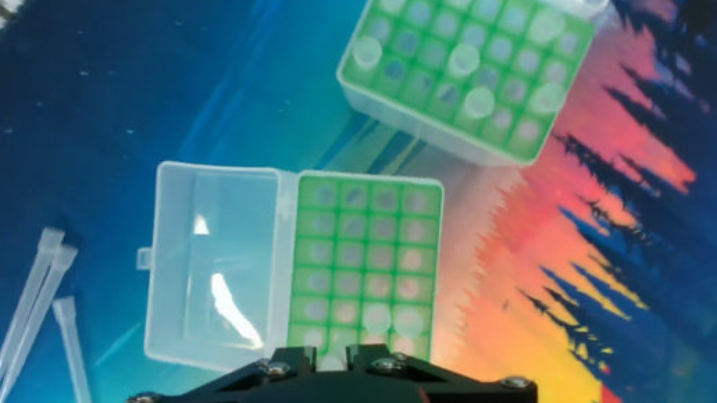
The distance from the camera to point (x=518, y=88) is 14 inches.
The depth of point (x=588, y=246) is 20 inches.
The range offset of point (x=534, y=357) beyond point (x=374, y=250) is 5 inches.
